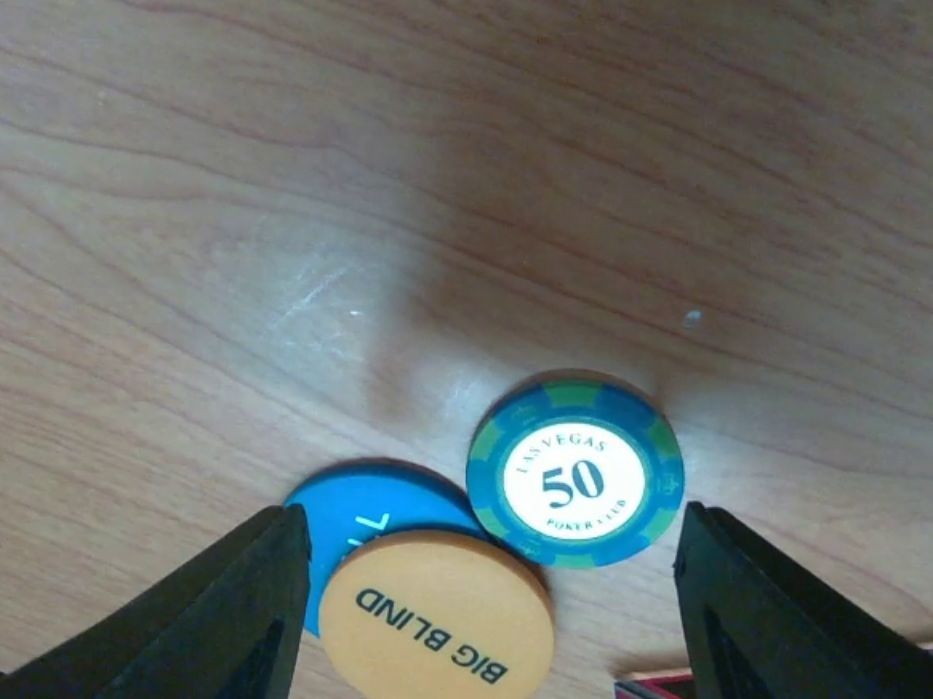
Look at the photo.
[request] How far ahead of the fingertips, along the gripper's axis, is the blue disc at (575, 466)? Answer in m.
[reply] 0.019 meters
[request] The blue disc at (575, 466) left of the gripper? Reply YES or NO.
[reply] NO
